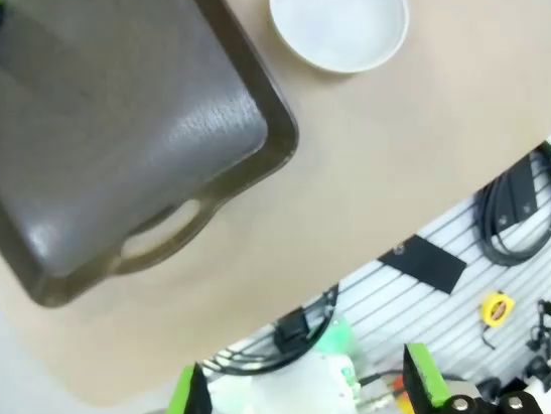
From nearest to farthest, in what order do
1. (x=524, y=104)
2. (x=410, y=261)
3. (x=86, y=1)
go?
(x=86, y=1), (x=524, y=104), (x=410, y=261)

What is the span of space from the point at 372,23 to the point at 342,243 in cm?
19.7

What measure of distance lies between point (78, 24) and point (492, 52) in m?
0.390

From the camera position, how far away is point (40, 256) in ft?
0.924

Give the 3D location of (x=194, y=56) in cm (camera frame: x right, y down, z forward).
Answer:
(-6.5, -12.2, 27.5)

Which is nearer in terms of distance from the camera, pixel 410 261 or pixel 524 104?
pixel 524 104

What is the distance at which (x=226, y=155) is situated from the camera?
0.987 ft

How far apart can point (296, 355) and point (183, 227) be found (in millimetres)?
285

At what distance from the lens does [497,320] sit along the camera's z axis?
0.596 m

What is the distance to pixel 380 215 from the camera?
334mm

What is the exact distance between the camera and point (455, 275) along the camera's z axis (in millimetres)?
552

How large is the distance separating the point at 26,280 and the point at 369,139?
1.105 feet

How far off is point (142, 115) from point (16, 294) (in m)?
0.209

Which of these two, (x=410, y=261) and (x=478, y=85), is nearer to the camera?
(x=478, y=85)

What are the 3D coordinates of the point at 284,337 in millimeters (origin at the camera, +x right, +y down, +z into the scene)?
(12, 174, 464)

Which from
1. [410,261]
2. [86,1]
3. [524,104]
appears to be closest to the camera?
[86,1]

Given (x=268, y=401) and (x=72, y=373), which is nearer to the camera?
(x=72, y=373)

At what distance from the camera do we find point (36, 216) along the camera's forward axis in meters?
0.275

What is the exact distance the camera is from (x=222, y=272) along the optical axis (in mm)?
325

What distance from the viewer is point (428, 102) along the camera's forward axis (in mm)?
311

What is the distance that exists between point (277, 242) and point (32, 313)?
0.819ft

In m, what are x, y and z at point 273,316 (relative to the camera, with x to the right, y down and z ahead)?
(-0.002, 0.106, 0.342)

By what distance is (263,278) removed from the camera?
334mm
